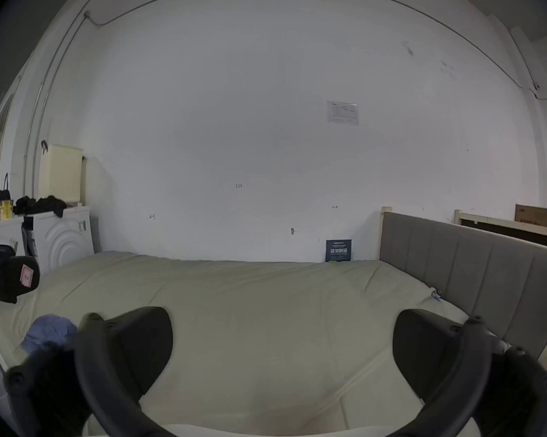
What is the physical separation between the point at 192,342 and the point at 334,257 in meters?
1.025

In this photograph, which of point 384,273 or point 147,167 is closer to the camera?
point 384,273

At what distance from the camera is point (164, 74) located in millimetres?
1114

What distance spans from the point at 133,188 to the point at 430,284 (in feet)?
6.151

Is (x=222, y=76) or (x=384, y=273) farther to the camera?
(x=222, y=76)

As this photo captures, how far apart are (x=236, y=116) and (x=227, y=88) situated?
0.786 ft

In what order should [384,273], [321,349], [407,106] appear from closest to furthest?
[321,349] → [384,273] → [407,106]

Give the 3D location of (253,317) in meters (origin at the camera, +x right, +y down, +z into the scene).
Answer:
(-0.071, 0.331, 0.602)

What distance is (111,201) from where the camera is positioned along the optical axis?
123.5cm

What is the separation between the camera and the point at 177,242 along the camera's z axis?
1.257 meters

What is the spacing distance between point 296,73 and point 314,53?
9.84 inches

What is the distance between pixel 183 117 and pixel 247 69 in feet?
1.823

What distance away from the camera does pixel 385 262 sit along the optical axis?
1018 millimetres

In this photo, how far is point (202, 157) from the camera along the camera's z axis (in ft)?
3.927

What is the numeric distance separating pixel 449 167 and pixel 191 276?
6.652 feet

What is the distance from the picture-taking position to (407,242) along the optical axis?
0.849 m

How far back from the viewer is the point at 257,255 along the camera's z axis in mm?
1262

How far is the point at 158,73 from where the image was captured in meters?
1.110

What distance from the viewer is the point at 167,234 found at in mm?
1253

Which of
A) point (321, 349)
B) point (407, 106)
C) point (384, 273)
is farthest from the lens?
point (407, 106)

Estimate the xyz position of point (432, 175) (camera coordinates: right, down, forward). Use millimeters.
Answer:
(1235, -339, 1180)

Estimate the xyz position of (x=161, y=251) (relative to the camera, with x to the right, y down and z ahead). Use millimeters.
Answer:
(-806, 239, 1266)

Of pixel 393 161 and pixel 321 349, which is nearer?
pixel 321 349
